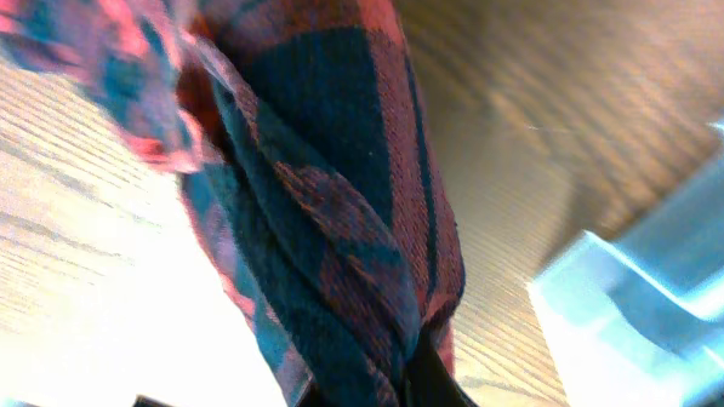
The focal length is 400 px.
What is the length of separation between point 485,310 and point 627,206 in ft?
0.426

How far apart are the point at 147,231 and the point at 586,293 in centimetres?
34.1

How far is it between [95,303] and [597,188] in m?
0.399

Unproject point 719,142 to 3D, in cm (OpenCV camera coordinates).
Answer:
(23.5, -4.0, 25.0)

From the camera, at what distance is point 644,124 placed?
0.812 feet

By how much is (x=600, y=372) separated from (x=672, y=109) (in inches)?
9.05

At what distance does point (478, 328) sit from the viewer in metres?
0.325

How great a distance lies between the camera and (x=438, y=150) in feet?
0.854

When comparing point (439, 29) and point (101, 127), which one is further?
point (101, 127)

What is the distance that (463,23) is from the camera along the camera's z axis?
0.227m

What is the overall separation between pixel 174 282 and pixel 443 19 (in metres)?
0.274

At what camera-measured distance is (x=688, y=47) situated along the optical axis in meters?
0.227

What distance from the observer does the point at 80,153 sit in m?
0.270

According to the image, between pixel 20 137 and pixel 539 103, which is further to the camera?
pixel 20 137

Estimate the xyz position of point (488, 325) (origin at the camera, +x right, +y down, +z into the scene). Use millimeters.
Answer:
(105, 101, 323)

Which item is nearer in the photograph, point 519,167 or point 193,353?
point 519,167

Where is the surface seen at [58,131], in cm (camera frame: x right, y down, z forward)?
(-20.2, -4.8, 26.4)

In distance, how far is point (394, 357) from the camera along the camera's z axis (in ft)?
0.243

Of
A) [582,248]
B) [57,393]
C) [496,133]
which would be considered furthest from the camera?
[57,393]

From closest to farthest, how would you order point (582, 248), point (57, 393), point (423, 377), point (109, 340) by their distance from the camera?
point (423, 377) < point (582, 248) < point (109, 340) < point (57, 393)

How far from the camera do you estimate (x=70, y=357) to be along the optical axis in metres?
0.356

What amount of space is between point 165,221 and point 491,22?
257 millimetres

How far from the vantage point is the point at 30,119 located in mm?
261
